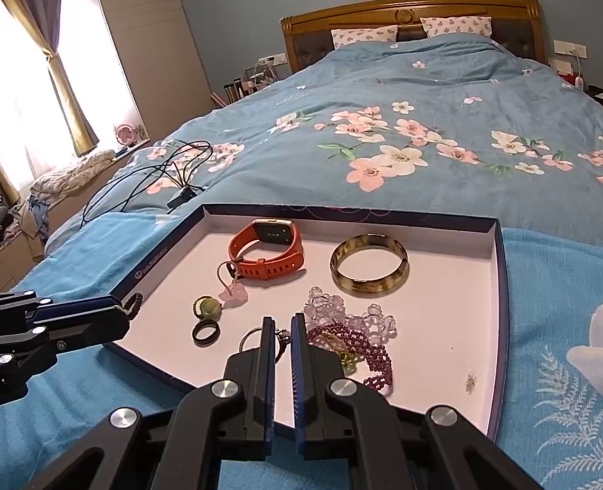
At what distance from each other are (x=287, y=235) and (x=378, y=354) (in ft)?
0.469

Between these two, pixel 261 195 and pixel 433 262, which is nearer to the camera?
pixel 433 262

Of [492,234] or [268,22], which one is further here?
[268,22]

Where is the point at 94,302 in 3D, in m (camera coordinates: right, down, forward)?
(-0.116, 0.033, 0.154)

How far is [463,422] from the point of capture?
0.063 meters

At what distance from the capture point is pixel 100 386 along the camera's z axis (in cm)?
20.4

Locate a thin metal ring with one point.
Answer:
(251, 338)

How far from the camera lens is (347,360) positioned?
0.608ft

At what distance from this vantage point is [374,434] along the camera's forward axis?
62 mm

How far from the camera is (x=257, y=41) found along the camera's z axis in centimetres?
221.6

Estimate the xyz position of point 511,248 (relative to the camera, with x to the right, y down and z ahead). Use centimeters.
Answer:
(17.1, 0.3, 22.4)

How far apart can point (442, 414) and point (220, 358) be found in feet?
0.578

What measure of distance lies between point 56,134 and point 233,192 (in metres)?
2.310

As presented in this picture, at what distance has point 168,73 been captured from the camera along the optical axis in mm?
2268

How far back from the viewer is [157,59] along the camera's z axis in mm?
2148

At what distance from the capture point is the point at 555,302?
0.174m

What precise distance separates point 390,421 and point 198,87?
304.0 centimetres

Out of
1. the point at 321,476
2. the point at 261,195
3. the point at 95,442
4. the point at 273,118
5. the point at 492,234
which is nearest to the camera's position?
the point at 95,442
